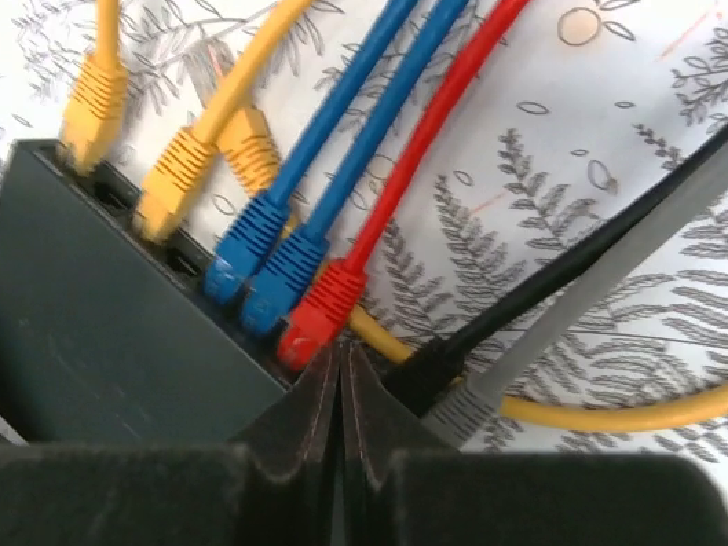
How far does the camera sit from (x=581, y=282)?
0.130 metres

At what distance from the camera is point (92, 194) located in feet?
0.531

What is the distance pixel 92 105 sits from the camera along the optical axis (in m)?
0.154

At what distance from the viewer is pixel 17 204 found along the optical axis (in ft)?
0.544

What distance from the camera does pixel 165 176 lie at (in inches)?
6.03

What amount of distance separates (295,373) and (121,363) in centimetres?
6.2

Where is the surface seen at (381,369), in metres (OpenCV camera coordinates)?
(0.005, 0.028, 0.158)

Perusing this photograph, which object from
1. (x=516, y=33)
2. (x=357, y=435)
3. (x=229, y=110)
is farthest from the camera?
(x=229, y=110)

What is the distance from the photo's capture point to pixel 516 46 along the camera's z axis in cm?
12.8

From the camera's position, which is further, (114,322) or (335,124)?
(114,322)

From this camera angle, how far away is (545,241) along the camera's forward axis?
137 mm

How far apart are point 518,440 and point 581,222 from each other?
0.064m

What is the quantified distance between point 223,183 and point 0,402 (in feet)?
0.412

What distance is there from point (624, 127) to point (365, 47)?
0.063m

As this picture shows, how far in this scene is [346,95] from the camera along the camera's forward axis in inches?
5.39

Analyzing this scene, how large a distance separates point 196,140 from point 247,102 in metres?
0.018

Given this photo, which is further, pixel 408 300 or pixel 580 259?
pixel 408 300

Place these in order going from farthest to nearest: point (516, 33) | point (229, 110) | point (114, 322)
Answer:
1. point (114, 322)
2. point (229, 110)
3. point (516, 33)

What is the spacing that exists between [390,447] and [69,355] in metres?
0.145

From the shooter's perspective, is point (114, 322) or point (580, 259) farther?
point (114, 322)

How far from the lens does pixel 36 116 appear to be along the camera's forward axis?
0.594 feet

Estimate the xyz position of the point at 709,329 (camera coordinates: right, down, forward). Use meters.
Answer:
(0.082, 0.013, 0.129)

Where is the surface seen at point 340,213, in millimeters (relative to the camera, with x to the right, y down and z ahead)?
(-7, -17, 153)
